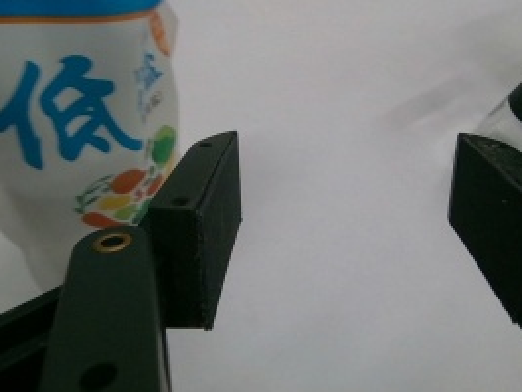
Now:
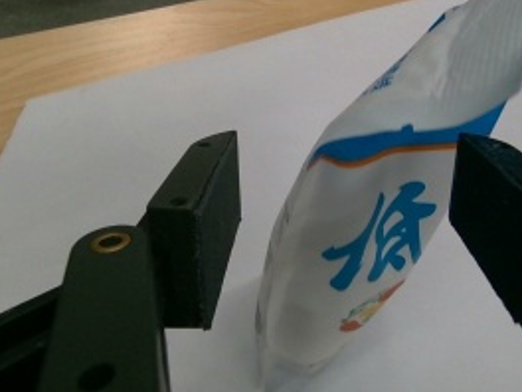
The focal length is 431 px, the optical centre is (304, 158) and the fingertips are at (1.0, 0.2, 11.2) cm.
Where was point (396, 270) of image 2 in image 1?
[102, 152]
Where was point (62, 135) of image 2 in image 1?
out of view
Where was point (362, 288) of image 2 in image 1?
[63, 167]
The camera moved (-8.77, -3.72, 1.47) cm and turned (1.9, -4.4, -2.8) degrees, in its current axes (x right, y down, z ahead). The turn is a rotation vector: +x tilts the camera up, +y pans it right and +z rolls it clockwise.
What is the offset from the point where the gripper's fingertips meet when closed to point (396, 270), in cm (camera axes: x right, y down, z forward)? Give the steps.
In image 1: (102, 152)
Lens distortion: small
Without the rotation = (102, 152) rotated by (-1.9, 4.4, 2.8) degrees = (141, 158)
Disparity in x = 141 - 396 = -255 px
Pixels from centre = 141 - 304 = -163 px
Depth = (focal length · move right - pixels from centre · move ahead) / disparity = (431 · (-8.77) - (-163) · 1.47) / (-255) = (-3779.87 - (-239.61)) / (-255) = -3540.26 / (-255) = 13.9 cm
Right of the camera = (x - centre x) · depth / focal length = (396 - 304) · 13.9 / 431 = 3.0 cm
Down from the camera = (y - centre y) · depth / focal length = (270 - 158) · 13.9 / 431 = 3.6 cm
From the fingertips = (right, down, depth) - fingertips = (3.0, 3.6, 13.9) - (1.0, 0.2, 11.2) = (2.0, 3.4, 2.7) cm
Is that point where the fingertips would close? no
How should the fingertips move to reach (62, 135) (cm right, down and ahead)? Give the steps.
In image 1: out of view, so can't triangulate
Depth ≈ 24.3 cm
Right of the camera ≈ -13.8 cm
Down from the camera ≈ -1.3 cm
From the fingertips = (right, down, depth) - fingertips = (-13.8, -1.3, 24.3) - (1.0, 0.2, 11.2) = (-14.8, -1.5, 13.1) cm
Is that point where the fingertips would close? no
